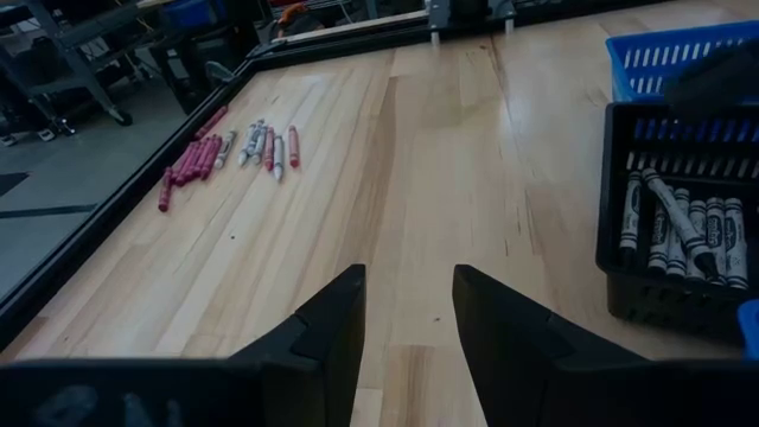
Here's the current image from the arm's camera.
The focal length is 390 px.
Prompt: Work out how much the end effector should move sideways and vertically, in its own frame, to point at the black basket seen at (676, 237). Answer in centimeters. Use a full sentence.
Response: To line the gripper up with the black basket seen at (676, 237) in its own frame, it should move 16.1 cm to the right and 3.1 cm down.

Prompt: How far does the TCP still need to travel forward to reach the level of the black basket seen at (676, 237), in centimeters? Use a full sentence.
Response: To be level with the black basket seen at (676, 237), the gripper must still advance 10.8 cm.

